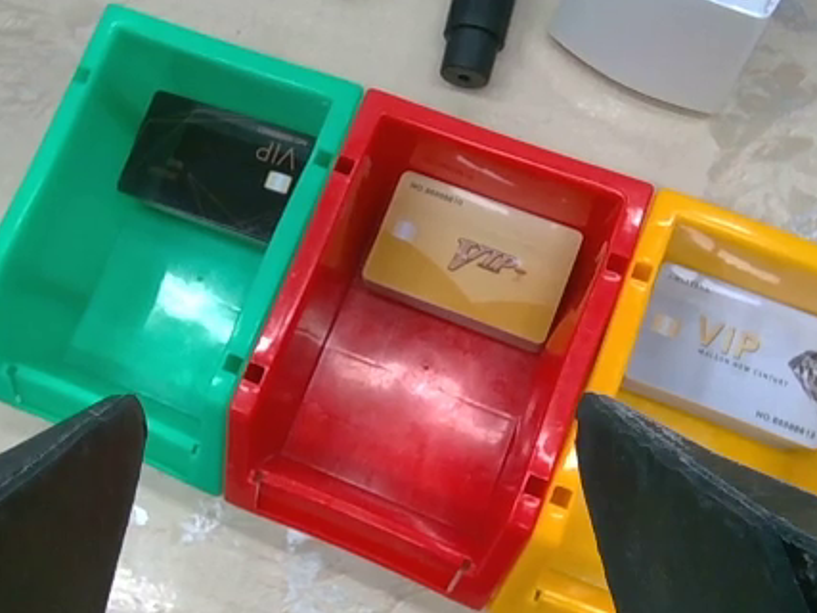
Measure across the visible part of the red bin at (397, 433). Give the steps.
True span ≈ 17.9 cm
Edge pixels: (350, 548), (512, 140)
Span in pixels = √((512 − 350)² + (548 − 140)²) = 439 px
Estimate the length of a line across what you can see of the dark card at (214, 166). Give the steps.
True span ≈ 5.2 cm
Edge pixels: (197, 217), (233, 114)
Span in pixels = √((233 − 197)² + (217 − 114)²) = 109 px
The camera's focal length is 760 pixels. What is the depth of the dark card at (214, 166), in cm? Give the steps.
Depth = focal length × true span ÷ span in pixels = 760 × 5.2 ÷ 109 = 36.3 cm
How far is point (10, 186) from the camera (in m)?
0.398
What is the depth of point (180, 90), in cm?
35.3
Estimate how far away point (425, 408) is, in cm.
35.5
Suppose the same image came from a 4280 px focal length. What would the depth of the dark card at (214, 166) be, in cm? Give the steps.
Depth = focal length × true span ÷ span in pixels = 4280 × 5.2 ÷ 109 = 204.2 cm
